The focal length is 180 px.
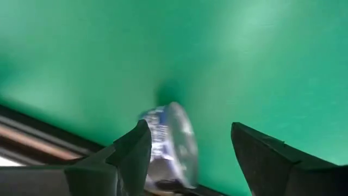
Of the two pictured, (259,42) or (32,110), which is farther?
(32,110)

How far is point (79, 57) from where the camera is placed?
0.648 feet

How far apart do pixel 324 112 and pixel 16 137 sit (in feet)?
1.25

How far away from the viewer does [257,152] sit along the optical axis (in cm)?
8.0

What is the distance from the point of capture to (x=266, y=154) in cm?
7.3

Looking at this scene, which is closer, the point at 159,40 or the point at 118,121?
the point at 159,40

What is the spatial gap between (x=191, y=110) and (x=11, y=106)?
0.24 meters

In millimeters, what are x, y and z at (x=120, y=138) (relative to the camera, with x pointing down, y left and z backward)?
(18, 26, -81)

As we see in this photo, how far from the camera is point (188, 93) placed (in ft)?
0.67

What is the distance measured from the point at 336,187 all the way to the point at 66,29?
0.24m

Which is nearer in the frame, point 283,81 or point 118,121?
point 283,81

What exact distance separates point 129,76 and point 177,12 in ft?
0.28

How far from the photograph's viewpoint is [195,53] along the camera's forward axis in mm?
188

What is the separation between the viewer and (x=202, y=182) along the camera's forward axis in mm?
253

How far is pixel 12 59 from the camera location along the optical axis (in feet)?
0.68

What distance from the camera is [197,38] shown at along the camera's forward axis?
18.2 centimetres

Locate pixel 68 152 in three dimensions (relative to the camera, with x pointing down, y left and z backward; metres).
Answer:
(0.068, 0.139, -0.225)
